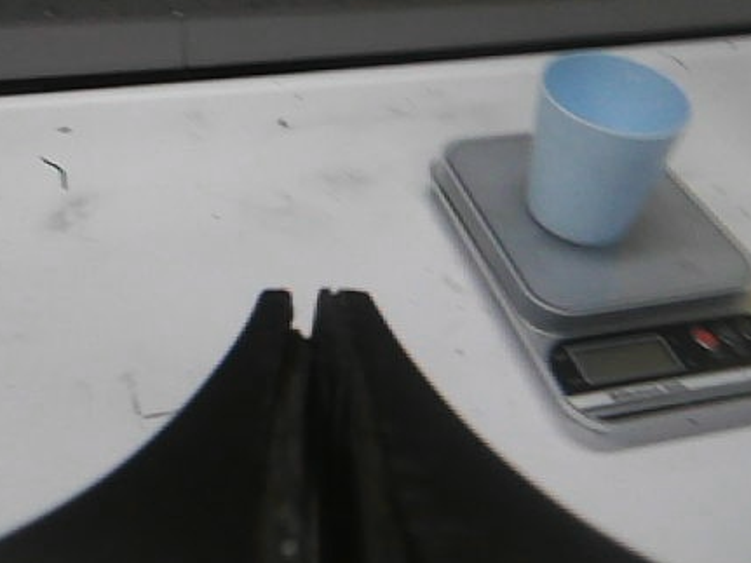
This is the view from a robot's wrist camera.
The cup seen at (591, 164) appears at a camera distance of 0.43 meters.
Between the scale seen at (654, 342) and the cup seen at (591, 164), the distance is 0.10 meters.
Tip to tip, the cup seen at (591, 164) measures about 0.10 meters.
Relative to the camera, the scale sits at a depth of 0.44 meters.
The breadth of the cup seen at (591, 164) is about 0.07 meters.
